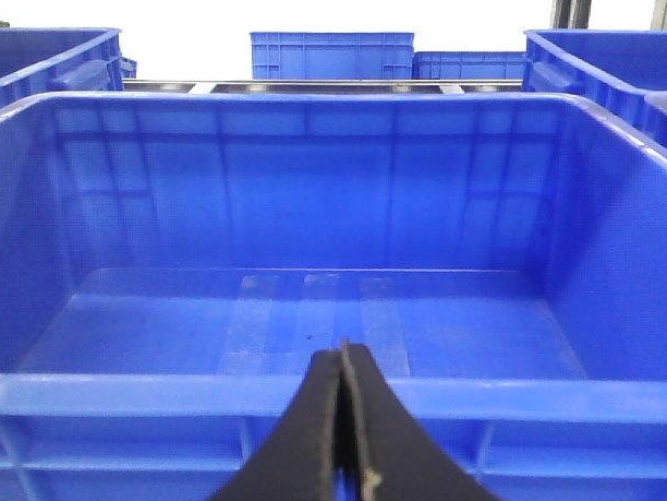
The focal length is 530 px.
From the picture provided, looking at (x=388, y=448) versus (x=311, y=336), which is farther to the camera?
(x=311, y=336)

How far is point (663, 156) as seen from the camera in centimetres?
27.9

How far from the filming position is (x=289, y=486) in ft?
0.223

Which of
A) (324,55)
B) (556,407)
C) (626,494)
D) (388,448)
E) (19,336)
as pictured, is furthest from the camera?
(324,55)

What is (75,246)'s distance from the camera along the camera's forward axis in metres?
0.425

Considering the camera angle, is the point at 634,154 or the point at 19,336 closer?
the point at 634,154

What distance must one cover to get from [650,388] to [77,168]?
1.308 feet

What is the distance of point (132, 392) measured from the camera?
145 mm

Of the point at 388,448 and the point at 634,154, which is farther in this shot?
the point at 634,154

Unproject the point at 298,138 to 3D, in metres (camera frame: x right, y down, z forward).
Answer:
(-0.026, -0.083, 0.393)

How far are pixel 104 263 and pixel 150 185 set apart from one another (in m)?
0.085

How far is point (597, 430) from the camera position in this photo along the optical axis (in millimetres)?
146

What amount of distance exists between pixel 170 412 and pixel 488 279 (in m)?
0.341

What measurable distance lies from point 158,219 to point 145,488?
0.288 meters

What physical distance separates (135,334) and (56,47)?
0.420 m

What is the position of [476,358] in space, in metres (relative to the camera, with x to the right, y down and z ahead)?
(0.097, 0.073, 0.363)

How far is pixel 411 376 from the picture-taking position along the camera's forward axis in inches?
13.63

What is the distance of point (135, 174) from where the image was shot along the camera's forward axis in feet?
1.351

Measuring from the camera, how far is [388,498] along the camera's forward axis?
6.4 cm

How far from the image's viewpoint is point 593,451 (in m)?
0.151

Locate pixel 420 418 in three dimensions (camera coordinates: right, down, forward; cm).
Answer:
(2.2, 4.3, 13.8)

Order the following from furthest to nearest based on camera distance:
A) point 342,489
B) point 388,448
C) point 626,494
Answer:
1. point 626,494
2. point 342,489
3. point 388,448

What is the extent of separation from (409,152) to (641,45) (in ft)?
1.334
